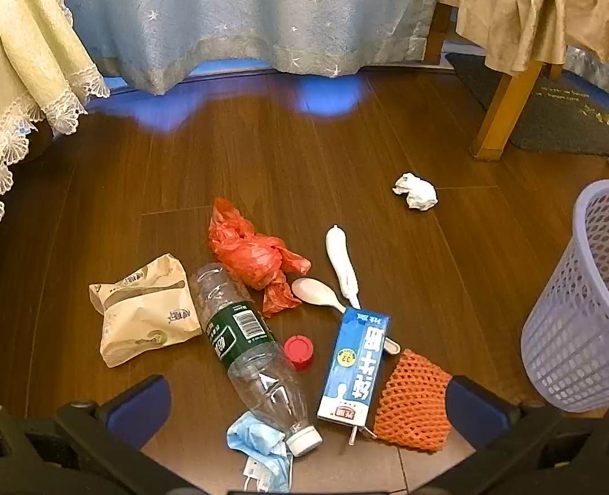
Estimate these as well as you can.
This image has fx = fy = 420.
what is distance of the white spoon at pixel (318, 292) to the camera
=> It's about 48.9 cm away.
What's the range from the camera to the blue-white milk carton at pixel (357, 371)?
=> Somewhere near 40.7 cm.
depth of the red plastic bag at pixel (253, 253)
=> About 48.2 cm.
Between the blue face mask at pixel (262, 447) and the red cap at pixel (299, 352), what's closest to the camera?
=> The closer one is the blue face mask.
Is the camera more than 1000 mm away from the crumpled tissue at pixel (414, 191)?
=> No
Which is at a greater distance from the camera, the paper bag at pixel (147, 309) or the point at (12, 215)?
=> Probably the point at (12, 215).
